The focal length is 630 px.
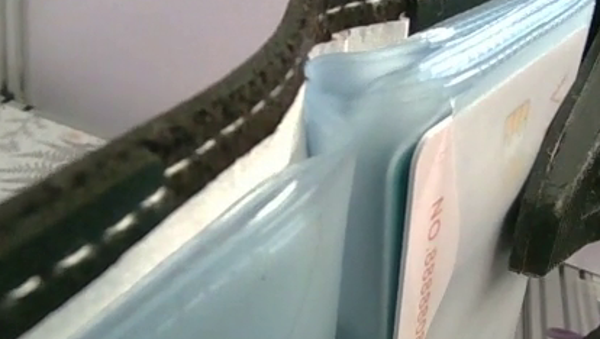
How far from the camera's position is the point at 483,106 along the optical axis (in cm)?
7.4

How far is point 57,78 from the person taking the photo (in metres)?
0.90

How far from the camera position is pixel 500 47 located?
79mm

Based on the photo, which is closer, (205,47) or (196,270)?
(196,270)

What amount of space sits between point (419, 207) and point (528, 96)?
3.0cm

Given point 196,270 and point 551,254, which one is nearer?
point 196,270

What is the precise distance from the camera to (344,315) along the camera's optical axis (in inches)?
3.00

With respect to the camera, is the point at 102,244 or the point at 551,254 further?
the point at 551,254

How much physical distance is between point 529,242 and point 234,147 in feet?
0.19

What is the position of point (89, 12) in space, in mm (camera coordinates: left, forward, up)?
(253, 840, 191)

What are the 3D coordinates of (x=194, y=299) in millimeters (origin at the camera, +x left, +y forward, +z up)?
(9, 57, -11)

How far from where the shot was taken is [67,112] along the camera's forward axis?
914mm

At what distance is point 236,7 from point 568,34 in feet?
2.36

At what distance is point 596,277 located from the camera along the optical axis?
2.578 feet

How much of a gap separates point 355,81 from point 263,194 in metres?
0.02

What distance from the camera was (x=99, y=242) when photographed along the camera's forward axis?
0.05m

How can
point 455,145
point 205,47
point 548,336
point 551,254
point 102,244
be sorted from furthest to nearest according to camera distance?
point 205,47 → point 548,336 → point 551,254 → point 455,145 → point 102,244

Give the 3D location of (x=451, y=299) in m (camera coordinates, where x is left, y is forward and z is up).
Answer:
(-0.021, 0.085, -0.018)

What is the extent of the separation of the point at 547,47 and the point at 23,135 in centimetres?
79.3

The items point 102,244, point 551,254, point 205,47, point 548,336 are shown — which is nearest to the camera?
point 102,244

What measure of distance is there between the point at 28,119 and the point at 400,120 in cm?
83.2

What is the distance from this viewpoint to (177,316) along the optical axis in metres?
0.06

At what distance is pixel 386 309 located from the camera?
2.87 inches
